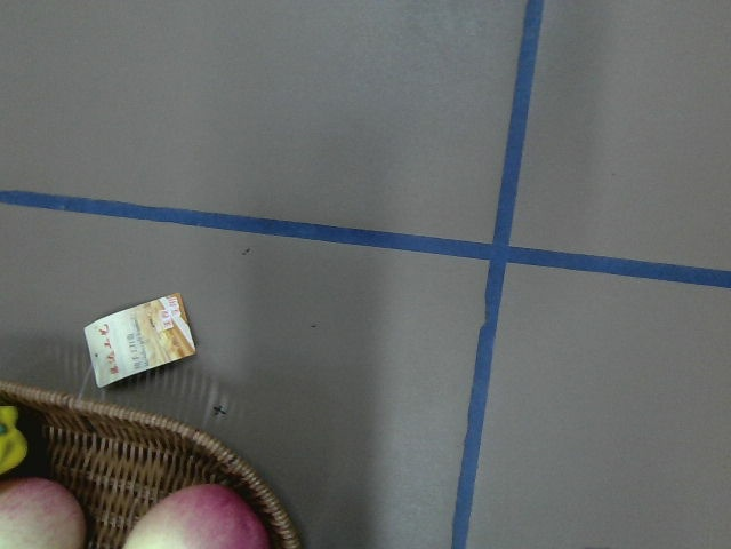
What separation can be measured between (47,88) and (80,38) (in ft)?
0.13

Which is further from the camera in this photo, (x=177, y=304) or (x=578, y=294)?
(x=177, y=304)

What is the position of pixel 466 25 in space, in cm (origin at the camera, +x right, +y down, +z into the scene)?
(6.0, -14.9, 31.9)

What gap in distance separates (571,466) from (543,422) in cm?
3.2

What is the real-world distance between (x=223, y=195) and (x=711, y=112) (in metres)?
0.30

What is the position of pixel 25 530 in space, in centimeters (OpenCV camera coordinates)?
(-19.1, 14.4, 29.4)

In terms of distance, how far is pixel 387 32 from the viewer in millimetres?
324

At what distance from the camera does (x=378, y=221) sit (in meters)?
0.33

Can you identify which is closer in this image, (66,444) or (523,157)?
(523,157)

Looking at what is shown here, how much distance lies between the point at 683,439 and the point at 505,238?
0.16 m

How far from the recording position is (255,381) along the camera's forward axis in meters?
0.34

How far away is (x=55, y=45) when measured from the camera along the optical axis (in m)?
0.35

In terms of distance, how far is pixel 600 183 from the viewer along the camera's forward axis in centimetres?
31.6

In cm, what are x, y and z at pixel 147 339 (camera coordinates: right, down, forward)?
(-14.2, 4.3, 34.2)

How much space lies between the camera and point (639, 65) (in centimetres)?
31.0

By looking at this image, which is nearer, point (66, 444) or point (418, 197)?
point (418, 197)

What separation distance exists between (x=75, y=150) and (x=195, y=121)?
85 mm

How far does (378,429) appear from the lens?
339mm

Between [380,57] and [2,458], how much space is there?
12.69 inches

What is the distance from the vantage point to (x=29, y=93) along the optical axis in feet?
1.15

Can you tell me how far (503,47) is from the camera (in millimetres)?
317
